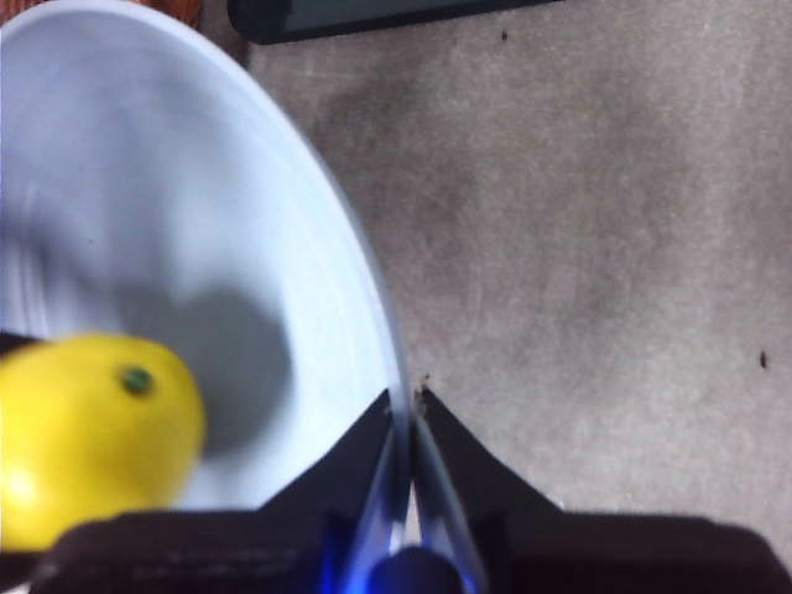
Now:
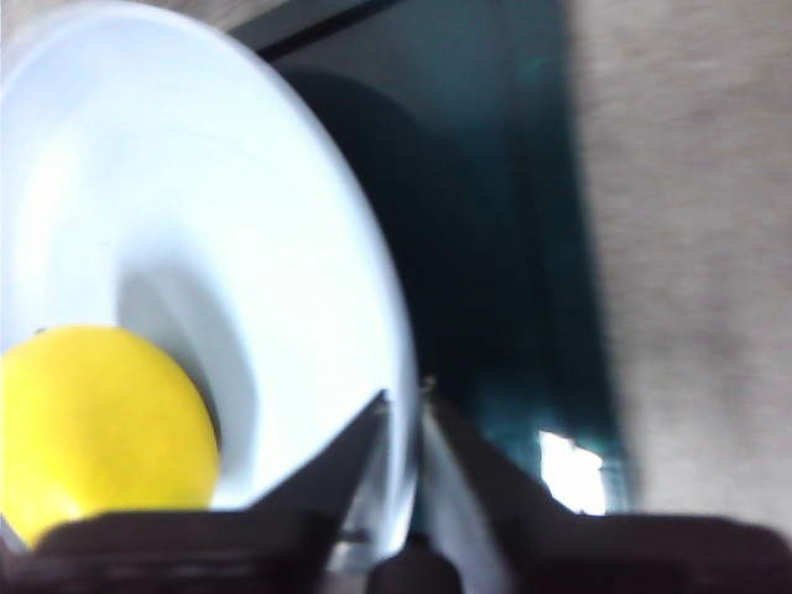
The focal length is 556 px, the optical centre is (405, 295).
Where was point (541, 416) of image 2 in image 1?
out of view
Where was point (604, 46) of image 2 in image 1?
out of view
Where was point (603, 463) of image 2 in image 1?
out of view
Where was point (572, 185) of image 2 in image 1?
out of view
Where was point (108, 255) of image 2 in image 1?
out of view
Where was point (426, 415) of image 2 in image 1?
on the gripper
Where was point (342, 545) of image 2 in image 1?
on the gripper
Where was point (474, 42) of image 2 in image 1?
out of view
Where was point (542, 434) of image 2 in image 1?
out of view
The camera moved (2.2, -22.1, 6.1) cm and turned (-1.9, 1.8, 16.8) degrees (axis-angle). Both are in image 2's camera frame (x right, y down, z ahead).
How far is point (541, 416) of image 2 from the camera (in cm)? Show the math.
In image 1: out of view, so can't triangulate
Depth by eye ≈ 14.0 cm
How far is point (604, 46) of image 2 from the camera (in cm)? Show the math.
In image 1: out of view, so can't triangulate
Depth by eye ≈ 12.7 cm
